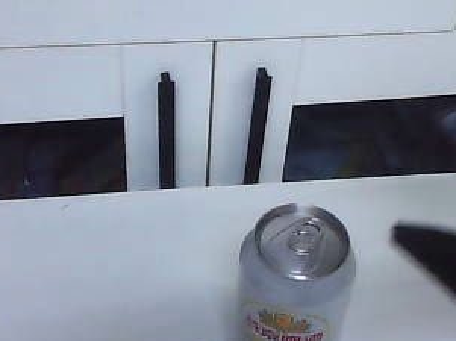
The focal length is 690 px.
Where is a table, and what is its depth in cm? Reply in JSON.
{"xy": [21, 308], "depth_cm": 45.8}
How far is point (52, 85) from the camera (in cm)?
52.0
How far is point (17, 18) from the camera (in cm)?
47.8
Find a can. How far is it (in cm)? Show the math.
Position in the image: (296, 299)
Opposite edges: (238, 300), (347, 304)
Apparent size = √((347 - 238)² + (304 - 300)²) = 109 px
Physical size ≈ 6.1 cm
Depth = focal length · physical size / apparent size = 690 · 6.1 / 109 = 38.6 cm
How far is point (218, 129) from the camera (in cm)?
58.5
